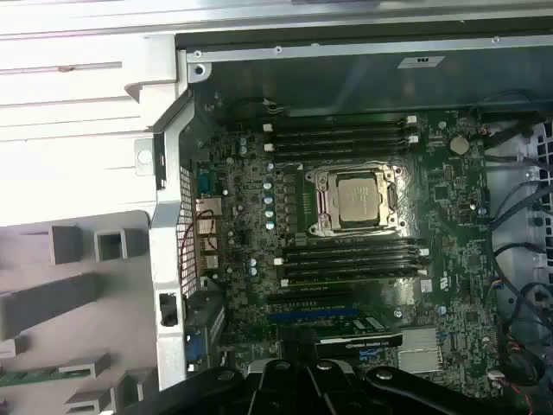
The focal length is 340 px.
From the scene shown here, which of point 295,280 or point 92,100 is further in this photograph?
point 92,100

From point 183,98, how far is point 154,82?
1.9 cm

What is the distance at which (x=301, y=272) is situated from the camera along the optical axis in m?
0.35

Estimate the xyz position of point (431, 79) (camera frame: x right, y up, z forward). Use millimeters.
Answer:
(130, 110, 281)

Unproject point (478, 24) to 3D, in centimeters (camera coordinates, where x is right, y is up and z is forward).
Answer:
(13.0, 12.1, 21.7)

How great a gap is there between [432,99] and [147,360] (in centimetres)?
39.6

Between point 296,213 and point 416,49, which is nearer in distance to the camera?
point 416,49

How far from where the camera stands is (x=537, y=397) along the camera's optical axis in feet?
1.13

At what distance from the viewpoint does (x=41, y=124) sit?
37.4 cm

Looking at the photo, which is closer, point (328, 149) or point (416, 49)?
point (416, 49)

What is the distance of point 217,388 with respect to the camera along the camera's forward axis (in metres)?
0.10

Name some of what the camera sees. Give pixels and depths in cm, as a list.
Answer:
- ram (39, 376): 34.3 cm

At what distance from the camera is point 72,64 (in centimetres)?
37.6

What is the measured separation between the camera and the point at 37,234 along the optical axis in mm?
361

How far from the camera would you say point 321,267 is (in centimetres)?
35.4

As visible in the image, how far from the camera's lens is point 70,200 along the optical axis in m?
0.37

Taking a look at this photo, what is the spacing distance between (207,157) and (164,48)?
0.15 meters

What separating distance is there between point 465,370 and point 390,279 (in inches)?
4.86
